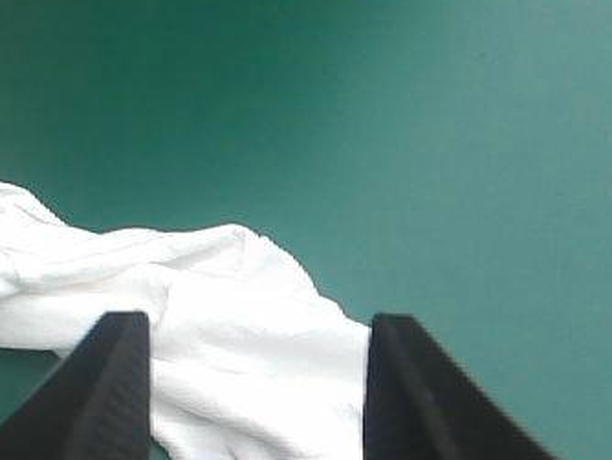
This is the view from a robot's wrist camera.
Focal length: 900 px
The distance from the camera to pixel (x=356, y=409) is 0.428 m.
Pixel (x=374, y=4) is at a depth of 0.556 m.
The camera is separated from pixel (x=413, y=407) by 0.096 m.
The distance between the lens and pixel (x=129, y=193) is 0.482 m.
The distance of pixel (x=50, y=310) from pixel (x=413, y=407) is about 0.372 m.
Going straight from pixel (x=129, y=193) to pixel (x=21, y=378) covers 0.111 m.
